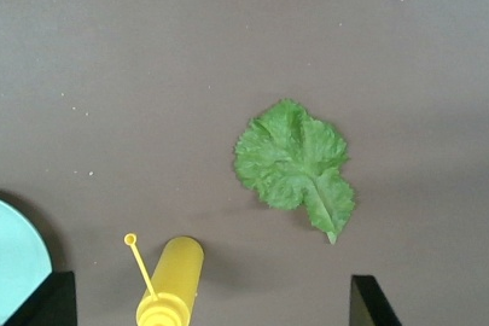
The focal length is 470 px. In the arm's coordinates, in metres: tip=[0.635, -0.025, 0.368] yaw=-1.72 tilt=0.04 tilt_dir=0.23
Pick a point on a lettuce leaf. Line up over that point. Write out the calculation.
Lettuce leaf: pixel (289, 152)
Going straight down, the gripper lands at: (240, 143)
Offset right in the image ≈ 0.053 m
Offset up in the image ≈ -0.010 m
Image right, in the arm's axes = (cos(yaw), sin(yaw)) = (cos(-1.72), sin(-1.72)) = (-0.149, -0.989)
Image up, in the arm's axes = (-sin(yaw), cos(yaw)) = (0.989, -0.149)
Move = offset right · image right + offset up · image up = 0.053 · (-0.149, -0.989) + (-0.010) · (0.989, -0.149) = (-0.018, -0.051) m
Goal = tip + move = (0.635, -0.025) + (-0.018, -0.051) = (0.617, -0.076) m
Length of the move = √((-0.018)² + (-0.051)²) = 0.054 m
Lined up before moving (within 0.02 m)? 0.054 ≥ 0.02, so no
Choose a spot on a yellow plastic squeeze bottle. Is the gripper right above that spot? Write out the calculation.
Yellow plastic squeeze bottle: pixel (163, 315)
Going straight down, the gripper lands at: (240, 143)
Offset right in the image ≈ -0.064 m
Offset up in the image ≈ -0.127 m
Image right, in the arm's axes = (cos(yaw), sin(yaw)) = (cos(-1.72), sin(-1.72)) = (-0.149, -0.989)
Image up, in the arm's axes = (-sin(yaw), cos(yaw)) = (0.989, -0.149)
Move = offset right · image right + offset up · image up = -0.064 · (-0.149, -0.989) + (-0.127) · (0.989, -0.149) = (-0.116, 0.082) m
Goal = tip + move = (0.635, -0.025) + (-0.116, 0.082) = (0.519, 0.057) m
Length of the move = √((-0.116)² + 0.082²) = 0.142 m
Lined up (within 0.02 m)? 0.142 ≥ 0.02, so no
